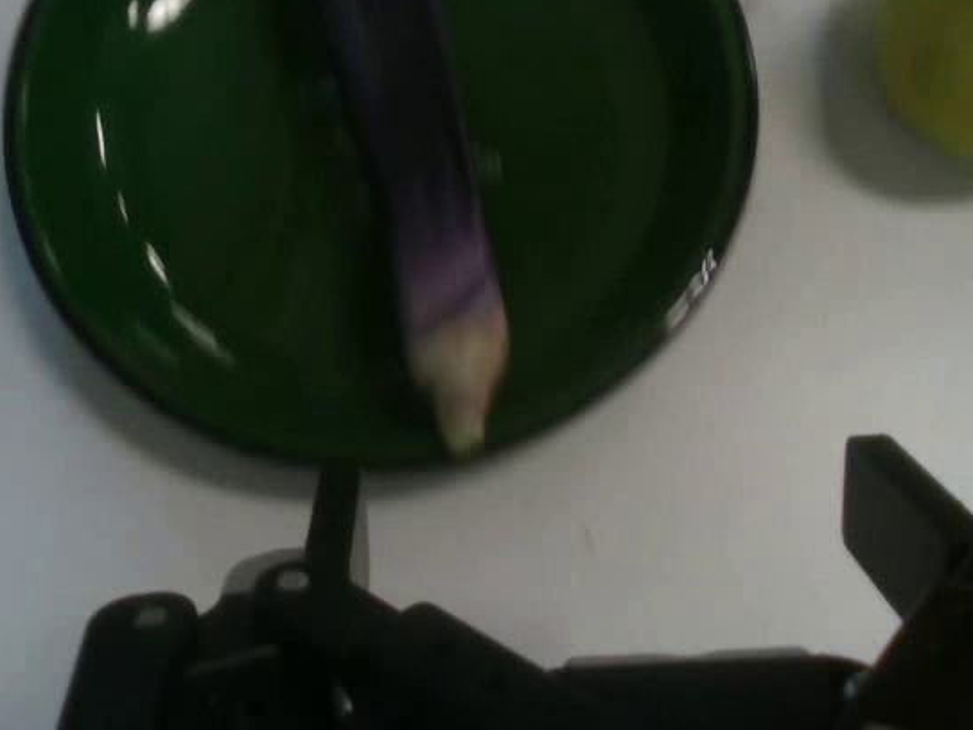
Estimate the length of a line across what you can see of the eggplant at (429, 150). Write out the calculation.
True size ~ 3.1 cm
Endpoints: (363, 165), (466, 142)
Size in the image = sqrt((466 - 363)**2 + (165 - 142)**2) = 106 px
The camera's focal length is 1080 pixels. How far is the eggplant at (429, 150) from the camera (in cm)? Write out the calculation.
Distance = focal length * true size / size in the image = 1080 * 3.1 / 106 = 31.6 cm
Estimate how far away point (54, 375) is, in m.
0.327
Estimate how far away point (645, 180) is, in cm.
33.2
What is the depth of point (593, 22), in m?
0.352
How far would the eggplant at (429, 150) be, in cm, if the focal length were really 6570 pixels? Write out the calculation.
Distance = focal length * true size / size in the image = 6570 * 3.1 / 106 = 192.1 cm
